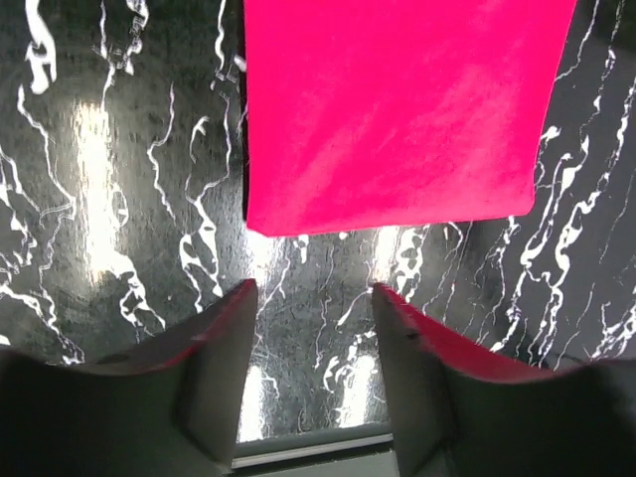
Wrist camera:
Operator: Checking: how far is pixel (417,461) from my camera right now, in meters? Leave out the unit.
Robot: 0.080
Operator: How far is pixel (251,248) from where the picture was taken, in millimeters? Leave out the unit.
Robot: 274
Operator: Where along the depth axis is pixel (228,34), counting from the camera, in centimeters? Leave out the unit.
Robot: 22.1
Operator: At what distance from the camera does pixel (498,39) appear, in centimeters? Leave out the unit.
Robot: 24.7
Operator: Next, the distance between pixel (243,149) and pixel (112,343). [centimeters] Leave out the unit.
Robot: 16.4
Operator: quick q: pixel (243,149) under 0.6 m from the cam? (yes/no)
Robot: Yes
